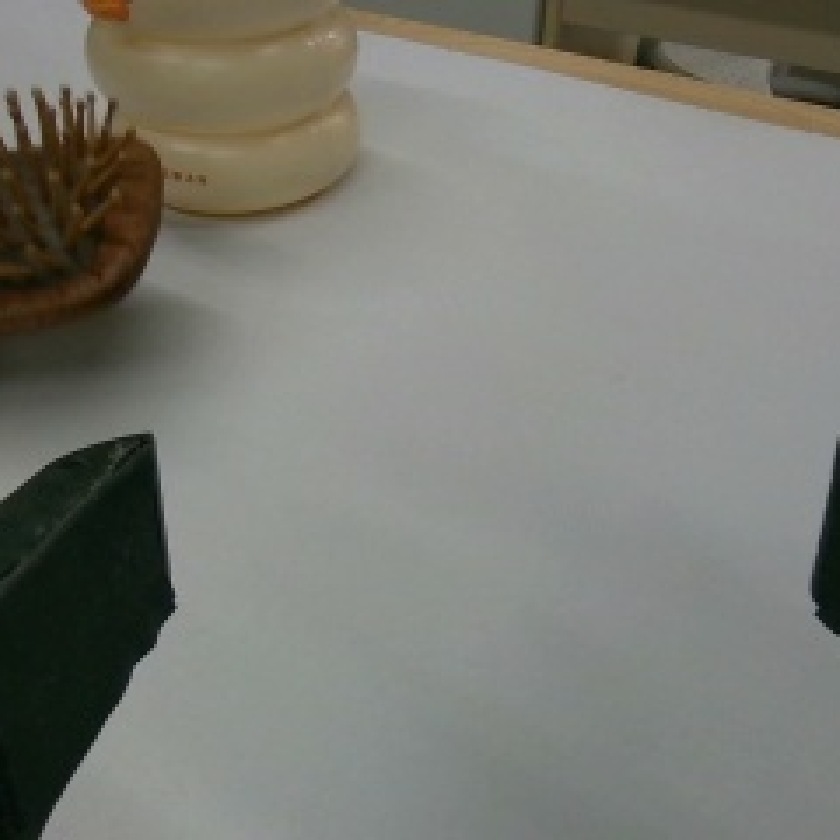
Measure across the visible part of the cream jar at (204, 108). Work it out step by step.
Actual size ≈ 8.9 cm
Endpoints: (120, 108), (355, 108)
Size in the image = 355 - 120 = 235 px
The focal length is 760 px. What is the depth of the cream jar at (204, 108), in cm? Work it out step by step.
Depth = focal length * actual size / size in the image = 760 * 8.9 / 235 = 28.8 cm
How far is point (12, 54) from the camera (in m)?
0.432
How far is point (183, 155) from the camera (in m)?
0.276
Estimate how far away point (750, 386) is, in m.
0.231
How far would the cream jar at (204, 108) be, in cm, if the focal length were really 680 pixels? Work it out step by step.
Depth = focal length * actual size / size in the image = 680 * 8.9 / 235 = 25.8 cm
